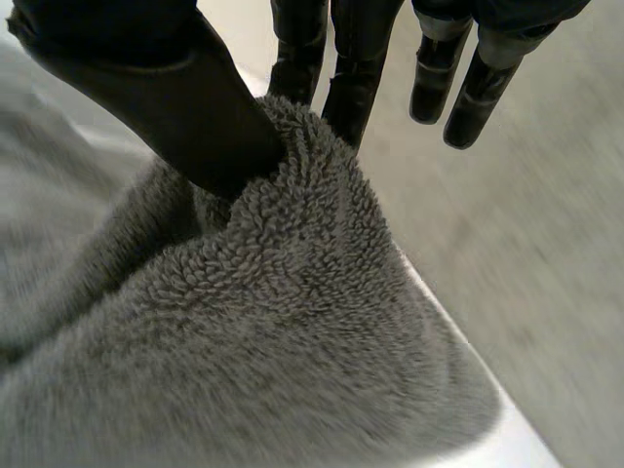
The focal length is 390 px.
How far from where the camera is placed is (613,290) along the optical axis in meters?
0.50

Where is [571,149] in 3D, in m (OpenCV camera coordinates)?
(0.388, -0.120, 0.561)

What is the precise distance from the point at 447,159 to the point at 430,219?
0.11m

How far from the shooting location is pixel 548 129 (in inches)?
23.01

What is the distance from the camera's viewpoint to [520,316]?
569 mm

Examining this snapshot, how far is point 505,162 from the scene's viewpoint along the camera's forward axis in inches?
24.27

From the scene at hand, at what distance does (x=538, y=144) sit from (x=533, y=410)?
1.290 ft

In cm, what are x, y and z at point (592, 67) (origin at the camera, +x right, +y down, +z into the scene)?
(41.7, -24.0, 55.9)

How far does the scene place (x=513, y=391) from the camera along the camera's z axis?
1.832ft

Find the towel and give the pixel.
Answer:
[274,341]

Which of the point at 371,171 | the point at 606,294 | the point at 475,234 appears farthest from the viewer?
the point at 371,171

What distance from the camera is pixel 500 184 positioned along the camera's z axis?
0.62 m

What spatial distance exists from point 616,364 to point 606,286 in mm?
100

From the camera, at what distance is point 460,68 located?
693 mm

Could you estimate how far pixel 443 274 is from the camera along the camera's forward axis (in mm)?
653

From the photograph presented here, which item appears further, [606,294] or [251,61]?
[251,61]

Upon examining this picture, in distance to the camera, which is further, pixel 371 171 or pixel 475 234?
pixel 371 171

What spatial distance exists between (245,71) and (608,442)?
93.3cm
